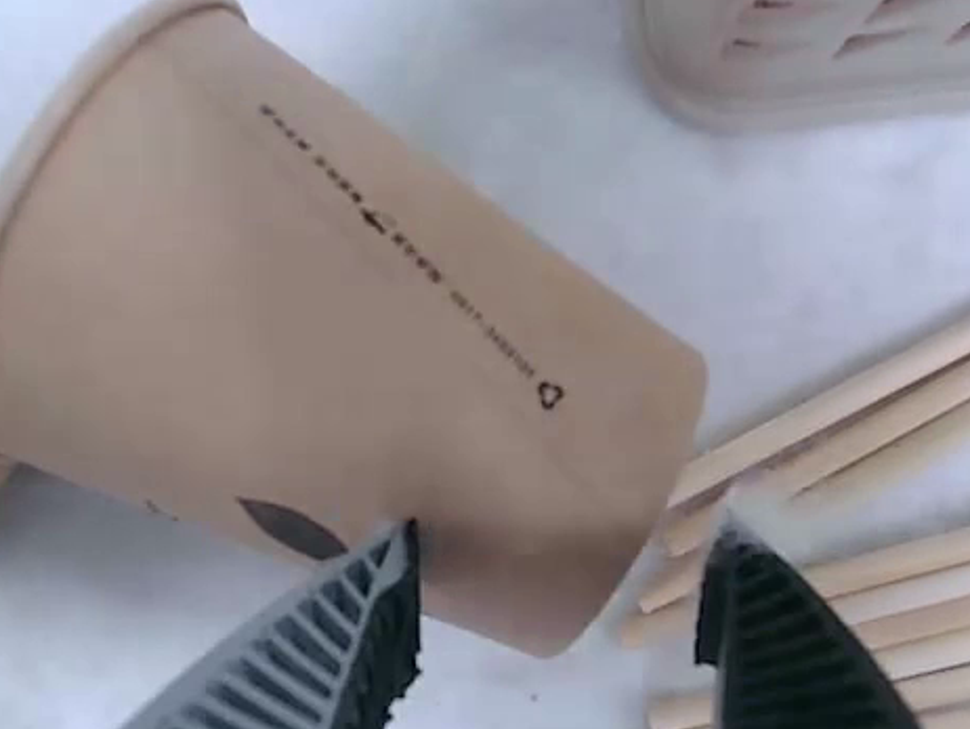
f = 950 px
Before I go further, how long is the brown paper cup near <234, 311>? Answer in centimeters.
8.9
Looking at this photo, what's the depth of the brown paper cup near <234, 311>? Answer in centimeters.
11.3
Is the brown paper cup near <234, 311> more than 8.3 cm in width? Answer yes or no.
No.
